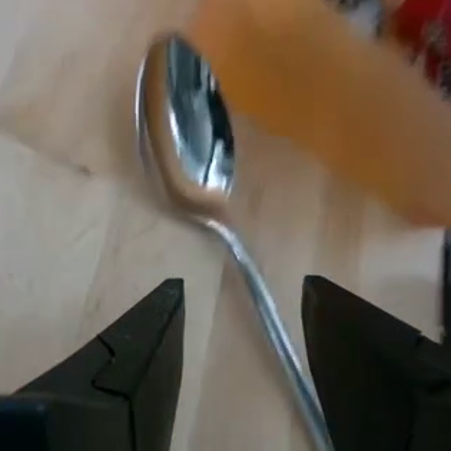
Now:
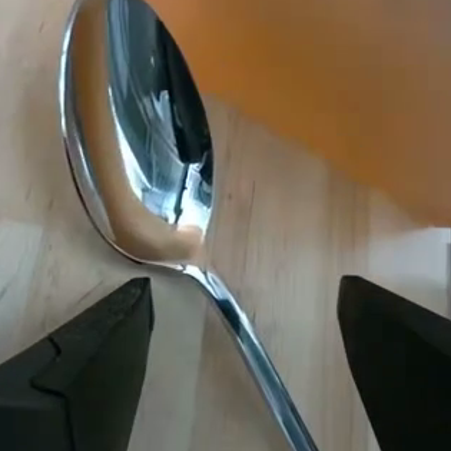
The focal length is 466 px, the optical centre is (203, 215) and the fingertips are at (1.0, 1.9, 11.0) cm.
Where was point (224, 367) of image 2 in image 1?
[239, 305]
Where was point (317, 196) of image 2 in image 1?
[317, 192]
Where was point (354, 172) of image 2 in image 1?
[351, 173]
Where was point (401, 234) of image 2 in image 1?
[394, 231]
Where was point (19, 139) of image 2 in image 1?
[109, 128]
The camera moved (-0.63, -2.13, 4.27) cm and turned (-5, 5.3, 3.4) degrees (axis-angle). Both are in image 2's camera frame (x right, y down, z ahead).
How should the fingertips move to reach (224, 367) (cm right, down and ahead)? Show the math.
Same point in image 1: (239, 305)
Lens distortion: small
Without the rotation = (239, 305) rotated by (5, -5.3, -3.4) degrees = (200, 262)
Parallax in y = 262 - 367 = -105 px
Pixels from centre = 262 - 215 = 47 px
Depth = (focal length * move down - pixels from centre * move ahead) / parallax = (466 * (-2.13) - 47 * 4.27) / (-105) = (-992.58 - 200.69) / (-105) = -1193.27 / (-105) = 11.4 cm
Right of the camera = (x - centre x) * depth / focal length = (224 - 203) * 11.4 / 466 = 0.5 cm
Down from the camera = (y - centre y) * depth / focal length = (367 - 215) * 11.4 / 466 = 3.7 cm
From the fingertips = (right, down, depth) - fingertips = (0.5, 3.7, 11.4) - (1.0, 1.9, 11.0) = (-0.5, 1.8, 0.4) cm
Would closing now pinch that exact spot? no
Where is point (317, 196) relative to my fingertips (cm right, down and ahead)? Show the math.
Same point in image 1: (317, 192)
Lens distortion: small
Without the rotation = (317, 192) rotated by (5, -5.3, -3.4) degrees = (270, 146)
Parallax in y = 146 - 196 = -50 px
Pixels from centre = 146 - 215 = -69 px
Depth = (focal length * move down - pixels from centre * move ahead) / parallax = (466 * (-2.13) - (-69) * 4.27) / (-50) = (-992.58 - (-294.63)) / (-50) = -697.95 / (-50) = 14.0 cm
Right of the camera = (x - centre x) * depth / focal length = (317 - 203) * 14.0 / 466 = 3.4 cm
Down from the camera = (y - centre y) * depth / focal length = (196 - 215) * 14.0 / 466 = -0.6 cm
From the fingertips = (right, down, depth) - fingertips = (3.4, -0.6, 14.0) - (1.0, 1.9, 11.0) = (2.4, -2.5, 3.0) cm
Would closing now pinch that exact spot? no
